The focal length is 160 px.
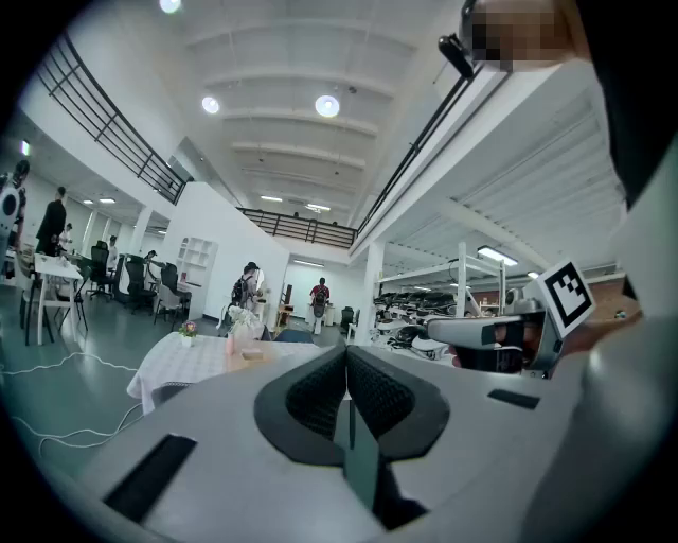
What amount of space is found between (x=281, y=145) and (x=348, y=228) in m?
4.241

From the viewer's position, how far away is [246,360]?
0.769 meters

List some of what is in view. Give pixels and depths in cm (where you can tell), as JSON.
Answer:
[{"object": "container", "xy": [254, 356], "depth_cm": 81.9}, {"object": "table", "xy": [195, 365]}]

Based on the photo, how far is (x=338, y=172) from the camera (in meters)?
6.071

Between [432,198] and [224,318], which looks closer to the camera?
[432,198]

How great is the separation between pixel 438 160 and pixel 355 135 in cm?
480.3

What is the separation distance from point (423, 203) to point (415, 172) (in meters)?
0.370

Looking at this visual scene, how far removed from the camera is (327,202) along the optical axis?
834.2 cm

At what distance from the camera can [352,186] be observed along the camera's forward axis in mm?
6926

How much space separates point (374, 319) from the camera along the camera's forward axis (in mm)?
2858

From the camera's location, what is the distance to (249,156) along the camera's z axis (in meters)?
5.465

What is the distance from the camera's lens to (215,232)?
345.8 centimetres

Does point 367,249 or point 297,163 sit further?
point 297,163

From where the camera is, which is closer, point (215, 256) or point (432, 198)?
point (432, 198)

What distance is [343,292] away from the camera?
20.340 ft

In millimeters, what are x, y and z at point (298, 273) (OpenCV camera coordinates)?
(-1649, 126, 5834)

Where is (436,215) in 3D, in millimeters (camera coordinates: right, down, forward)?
(1513, -865, 2278)

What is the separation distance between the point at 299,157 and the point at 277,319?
19.861 ft
